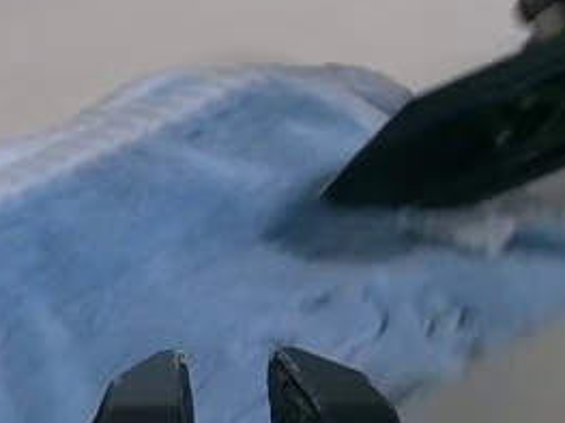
pixel (523, 245) observed depth - 22.9 cm
camera-to-pixel (112, 346) distance - 17.6 cm
pixel (417, 177) range from camera - 22.7 cm
estimated depth of pixel (95, 149) - 22.9 cm
pixel (471, 86) z-depth - 21.8 cm
